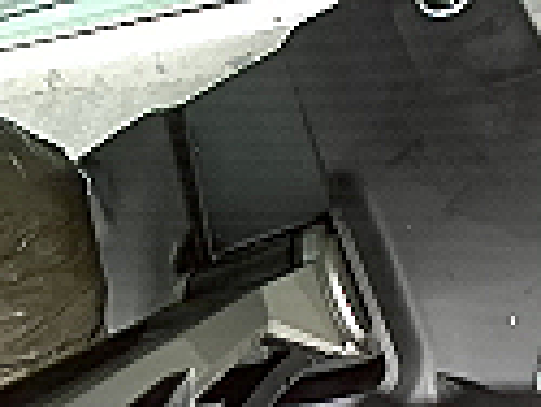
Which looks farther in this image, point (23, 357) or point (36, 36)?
point (36, 36)

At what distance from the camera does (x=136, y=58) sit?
2.887 ft

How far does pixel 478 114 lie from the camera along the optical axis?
376 mm

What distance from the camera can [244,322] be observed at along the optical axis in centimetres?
24.4

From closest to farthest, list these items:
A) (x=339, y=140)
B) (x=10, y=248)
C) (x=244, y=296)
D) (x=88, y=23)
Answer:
(x=244, y=296)
(x=10, y=248)
(x=339, y=140)
(x=88, y=23)

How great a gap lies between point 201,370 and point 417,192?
0.281m

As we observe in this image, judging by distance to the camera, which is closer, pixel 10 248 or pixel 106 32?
pixel 10 248

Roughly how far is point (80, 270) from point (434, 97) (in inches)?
15.08

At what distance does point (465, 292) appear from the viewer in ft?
1.243

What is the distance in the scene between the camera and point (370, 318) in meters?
0.365

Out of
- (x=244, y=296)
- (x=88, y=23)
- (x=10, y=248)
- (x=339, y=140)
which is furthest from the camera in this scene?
(x=88, y=23)

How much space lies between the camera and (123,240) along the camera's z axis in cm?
53.1

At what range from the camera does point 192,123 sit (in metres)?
0.535

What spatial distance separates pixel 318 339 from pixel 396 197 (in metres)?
0.173

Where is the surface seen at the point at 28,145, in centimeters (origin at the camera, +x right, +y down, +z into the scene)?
(-22.4, -5.4, 35.8)

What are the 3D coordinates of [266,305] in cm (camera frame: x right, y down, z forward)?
(-0.3, 7.0, 27.1)

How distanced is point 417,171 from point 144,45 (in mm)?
714

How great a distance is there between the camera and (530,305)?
35.9 cm

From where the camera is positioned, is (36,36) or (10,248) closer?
(10,248)

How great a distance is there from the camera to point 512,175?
1.186ft

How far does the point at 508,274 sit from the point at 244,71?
0.378 m

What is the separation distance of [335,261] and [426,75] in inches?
8.39

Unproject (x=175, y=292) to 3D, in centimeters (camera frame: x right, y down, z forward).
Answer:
(-10.9, 10.2, 44.6)
